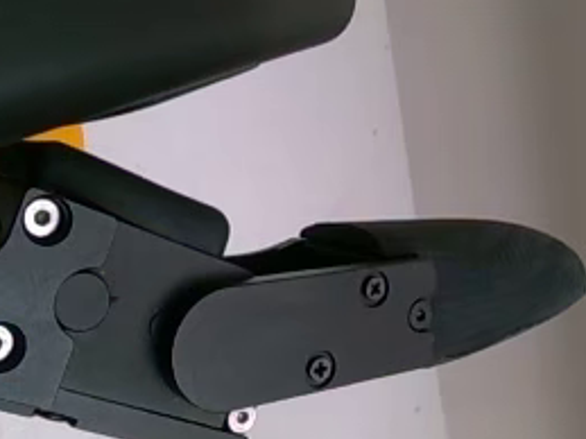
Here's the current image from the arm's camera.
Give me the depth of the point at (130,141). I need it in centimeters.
30.7
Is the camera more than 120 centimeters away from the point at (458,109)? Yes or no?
No
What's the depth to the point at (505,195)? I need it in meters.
0.596
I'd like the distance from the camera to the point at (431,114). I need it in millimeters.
595
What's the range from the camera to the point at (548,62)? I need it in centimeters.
56.0
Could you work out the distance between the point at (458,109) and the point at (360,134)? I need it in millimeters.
93
